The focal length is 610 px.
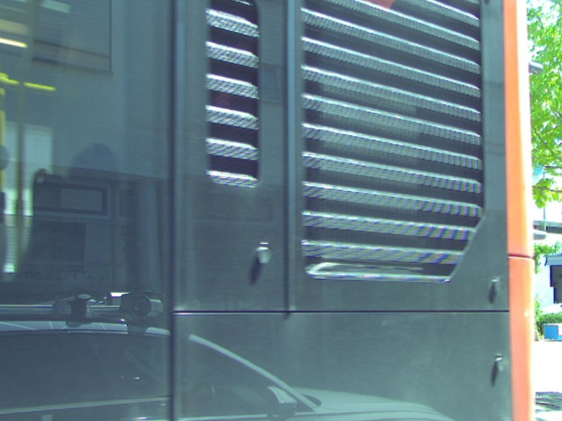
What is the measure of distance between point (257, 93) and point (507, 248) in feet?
4.05

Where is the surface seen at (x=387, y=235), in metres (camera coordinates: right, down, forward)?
(0.33, 0.08, 1.95)

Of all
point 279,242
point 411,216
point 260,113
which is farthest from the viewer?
point 411,216

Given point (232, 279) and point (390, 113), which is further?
point (390, 113)

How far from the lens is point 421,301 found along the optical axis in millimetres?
2068

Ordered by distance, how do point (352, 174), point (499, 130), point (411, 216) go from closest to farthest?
point (352, 174)
point (411, 216)
point (499, 130)

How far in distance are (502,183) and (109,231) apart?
154 cm

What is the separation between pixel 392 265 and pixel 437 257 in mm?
222

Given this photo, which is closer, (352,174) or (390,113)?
(352,174)

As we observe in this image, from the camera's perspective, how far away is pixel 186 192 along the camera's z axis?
203 centimetres

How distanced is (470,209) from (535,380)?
9.08 metres

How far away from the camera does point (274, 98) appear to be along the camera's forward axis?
1762 mm

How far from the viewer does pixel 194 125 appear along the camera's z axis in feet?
6.94

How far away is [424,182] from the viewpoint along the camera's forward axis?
2.24 metres

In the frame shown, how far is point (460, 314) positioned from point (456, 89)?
82cm

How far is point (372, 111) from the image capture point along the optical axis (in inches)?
78.5

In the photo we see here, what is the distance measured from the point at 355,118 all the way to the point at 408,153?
34 centimetres

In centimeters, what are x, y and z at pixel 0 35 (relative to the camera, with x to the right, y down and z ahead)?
(-62, -37, 136)

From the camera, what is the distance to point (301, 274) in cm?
176

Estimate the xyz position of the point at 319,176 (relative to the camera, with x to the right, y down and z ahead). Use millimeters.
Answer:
(115, -100, 1927)

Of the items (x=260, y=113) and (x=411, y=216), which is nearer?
(x=260, y=113)

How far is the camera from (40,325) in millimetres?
3112

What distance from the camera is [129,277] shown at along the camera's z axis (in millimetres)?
2170
